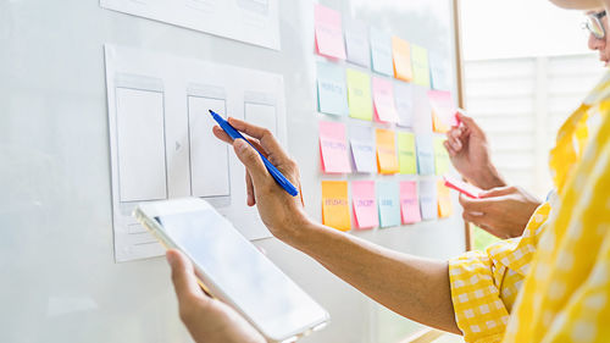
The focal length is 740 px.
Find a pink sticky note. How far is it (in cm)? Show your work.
Location: (328, 32)
Edge pixels: (321, 5), (334, 57)
Size in the image = sqrt((334 - 321)^2 + (57 - 5)^2) = 54 px
Real size ≈ 7.6 cm
Depth = focal length * real size / size in the image = 740 * 7.6 / 54 = 104.1 cm
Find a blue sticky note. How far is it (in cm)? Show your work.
Location: (332, 89)
Edge pixels: (327, 64), (337, 115)
Size in the image = sqrt((337 - 327)^2 + (115 - 64)^2) = 52 px
Real size ≈ 7.3 cm
Depth = focal length * real size / size in the image = 740 * 7.3 / 52 = 103.9 cm
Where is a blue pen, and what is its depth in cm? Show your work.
Location: (265, 160)
Edge pixels: (209, 110), (297, 194)
Size in the image = sqrt((297 - 209)^2 + (194 - 110)^2) = 122 px
Real size ≈ 13.9 cm
Depth = focal length * real size / size in the image = 740 * 13.9 / 122 = 84.3 cm
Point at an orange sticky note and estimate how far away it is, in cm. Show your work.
Location: (336, 204)
Edge pixels: (332, 181), (338, 228)
Size in the image = sqrt((338 - 332)^2 + (228 - 181)^2) = 47 px
Real size ≈ 6.8 cm
Depth = focal length * real size / size in the image = 740 * 6.8 / 47 = 107.1 cm
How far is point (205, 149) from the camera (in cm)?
86.7
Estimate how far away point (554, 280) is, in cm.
56.8
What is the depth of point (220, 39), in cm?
88.2
